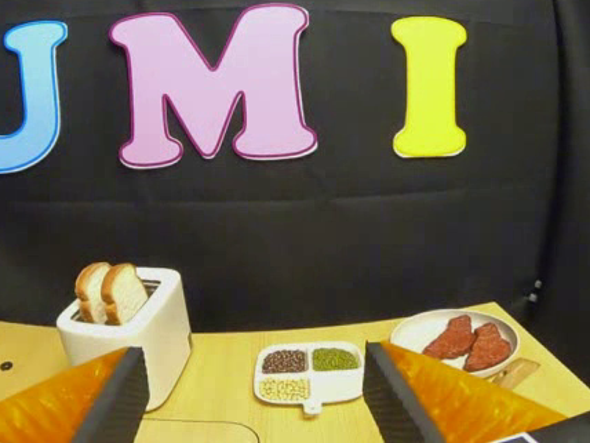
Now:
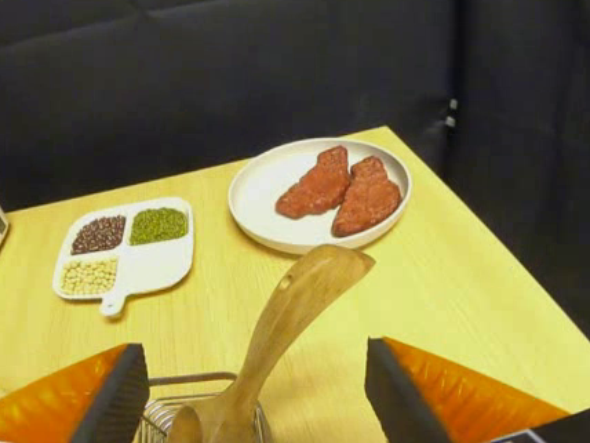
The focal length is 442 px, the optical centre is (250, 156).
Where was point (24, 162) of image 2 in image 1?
[202, 296]
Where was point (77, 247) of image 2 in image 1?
[267, 368]
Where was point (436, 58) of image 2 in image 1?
[531, 243]
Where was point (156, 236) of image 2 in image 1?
[334, 366]
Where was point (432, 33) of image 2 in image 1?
[531, 223]
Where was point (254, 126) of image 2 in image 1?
[390, 293]
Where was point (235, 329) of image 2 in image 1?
hidden
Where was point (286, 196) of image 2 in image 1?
[430, 346]
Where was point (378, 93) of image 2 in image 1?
[484, 274]
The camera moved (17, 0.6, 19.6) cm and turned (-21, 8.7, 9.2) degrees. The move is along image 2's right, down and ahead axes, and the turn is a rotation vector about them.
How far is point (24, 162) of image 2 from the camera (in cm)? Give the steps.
In image 1: (202, 296)
Lens distortion: too large to triangulate
Depth by eye ≈ 65.0 cm
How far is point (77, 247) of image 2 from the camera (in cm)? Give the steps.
In image 1: (267, 368)
Lens distortion: too large to triangulate
Depth by eye ≈ 48.2 cm
